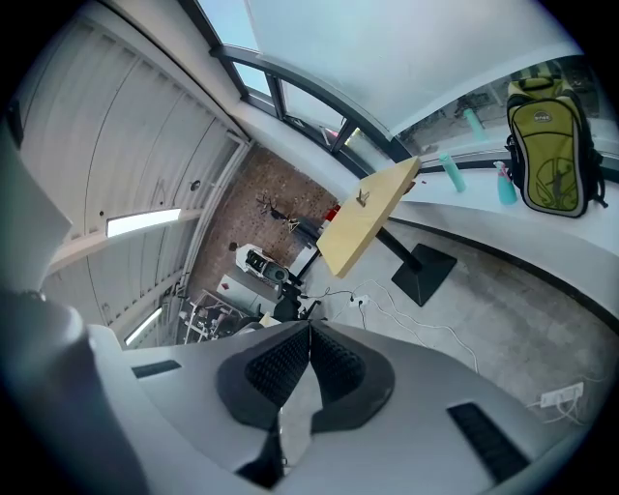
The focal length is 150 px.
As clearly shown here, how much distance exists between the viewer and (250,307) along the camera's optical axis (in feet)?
10.276

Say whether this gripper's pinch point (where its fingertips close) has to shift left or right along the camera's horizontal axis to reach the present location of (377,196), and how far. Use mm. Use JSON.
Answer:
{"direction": "right", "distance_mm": 321}

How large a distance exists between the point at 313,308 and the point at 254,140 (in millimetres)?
3486

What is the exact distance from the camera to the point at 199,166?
2.107 m

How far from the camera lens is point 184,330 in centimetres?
322.5

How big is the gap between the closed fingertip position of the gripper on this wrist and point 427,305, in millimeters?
1101

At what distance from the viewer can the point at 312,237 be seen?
304.8 cm

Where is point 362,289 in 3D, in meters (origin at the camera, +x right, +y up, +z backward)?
(0.539, -0.439, -1.452)

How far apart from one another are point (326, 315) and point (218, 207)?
3.196 metres

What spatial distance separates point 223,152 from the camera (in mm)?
2447

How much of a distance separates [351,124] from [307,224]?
2086 millimetres

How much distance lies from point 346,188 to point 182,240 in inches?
148.16

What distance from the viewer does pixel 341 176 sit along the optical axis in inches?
75.67

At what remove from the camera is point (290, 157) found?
7.300 ft

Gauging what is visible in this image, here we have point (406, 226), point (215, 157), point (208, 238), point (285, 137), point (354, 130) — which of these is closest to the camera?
point (354, 130)

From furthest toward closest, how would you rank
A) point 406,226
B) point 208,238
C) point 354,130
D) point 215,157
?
point 208,238
point 215,157
point 406,226
point 354,130

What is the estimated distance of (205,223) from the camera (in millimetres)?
2871

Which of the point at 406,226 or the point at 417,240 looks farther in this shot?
the point at 406,226

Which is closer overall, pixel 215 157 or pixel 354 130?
pixel 354 130

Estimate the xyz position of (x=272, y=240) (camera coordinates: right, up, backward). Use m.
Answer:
(-0.880, 0.168, -3.298)

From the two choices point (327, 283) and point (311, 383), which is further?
point (327, 283)

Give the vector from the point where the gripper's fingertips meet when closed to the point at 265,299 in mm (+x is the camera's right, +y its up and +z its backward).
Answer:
(-988, -1089, -2953)

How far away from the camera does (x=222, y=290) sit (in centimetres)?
291.7

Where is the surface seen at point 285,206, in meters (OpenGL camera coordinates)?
(-0.537, 0.894, -3.085)

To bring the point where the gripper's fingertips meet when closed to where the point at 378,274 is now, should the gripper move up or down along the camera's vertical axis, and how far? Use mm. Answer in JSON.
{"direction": "down", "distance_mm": 213}

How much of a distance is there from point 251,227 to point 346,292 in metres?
2.528

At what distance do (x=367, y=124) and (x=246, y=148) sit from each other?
8.368 feet
